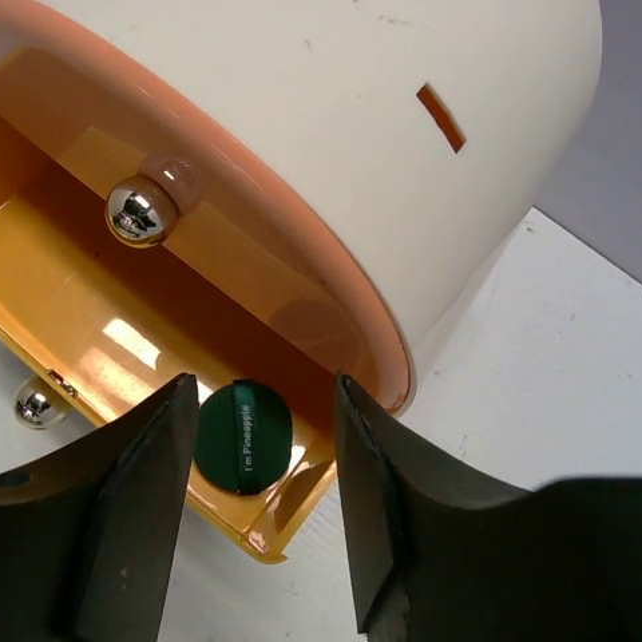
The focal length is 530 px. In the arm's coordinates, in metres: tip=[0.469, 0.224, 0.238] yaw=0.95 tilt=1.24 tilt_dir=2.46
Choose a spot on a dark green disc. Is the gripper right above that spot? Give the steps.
Dark green disc: at (244, 435)
Where the gripper would land: (238, 439)
Error right in the picture ~ 0.003 m
Error up in the picture ~ 0.003 m
Picture right, in the arm's axes = (cos(yaw), sin(yaw)) = (cos(0.95), sin(0.95)) = (0.582, 0.813)
Picture up, in the arm's axes = (-sin(yaw), cos(yaw)) = (-0.813, 0.582)
Move = error right * picture right + error up * picture up = 0.003 * (0.582, 0.813) + 0.003 * (-0.813, 0.582) = (-0.001, 0.004) m
Goal = tip + move = (0.469, 0.224) + (-0.001, 0.004) = (0.468, 0.228) m
Length of the move = sqrt((-0.001)**2 + 0.004**2) = 0.004 m
Lined up (within 0.02 m)? 0.004 < 0.02, so yes
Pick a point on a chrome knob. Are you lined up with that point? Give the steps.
Chrome knob: at (131, 214)
Where the gripper would land: (238, 439)
Error right in the picture ~ -0.043 m
Error up in the picture ~ 0.054 m
Picture right, in the arm's axes = (cos(yaw), sin(yaw)) = (cos(0.95), sin(0.95)) = (0.582, 0.813)
Picture up, in the arm's axes = (-sin(yaw), cos(yaw)) = (-0.813, 0.582)
Move = error right * picture right + error up * picture up = -0.043 * (0.582, 0.813) + 0.054 * (-0.813, 0.582) = (-0.069, -0.004) m
Goal = tip + move = (0.469, 0.224) + (-0.069, -0.004) = (0.400, 0.220) m
Length of the move = sqrt((-0.069)**2 + (-0.004)**2) = 0.069 m
Lined up (within 0.02 m)? 0.069 >= 0.02, so no
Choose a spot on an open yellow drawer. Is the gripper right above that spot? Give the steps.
Open yellow drawer: at (6, 254)
Where the gripper would land: (238, 439)
Error right in the picture ~ -0.122 m
Error up in the picture ~ 0.090 m
Picture right, in the arm's axes = (cos(yaw), sin(yaw)) = (cos(0.95), sin(0.95)) = (0.582, 0.813)
Picture up, in the arm's axes = (-sin(yaw), cos(yaw)) = (-0.813, 0.582)
Move = error right * picture right + error up * picture up = -0.122 * (0.582, 0.813) + 0.090 * (-0.813, 0.582) = (-0.144, -0.047) m
Goal = tip + move = (0.469, 0.224) + (-0.144, -0.047) = (0.325, 0.177) m
Length of the move = sqrt((-0.144)**2 + (-0.047)**2) = 0.151 m
Lined up (within 0.02 m)? 0.151 >= 0.02, so no
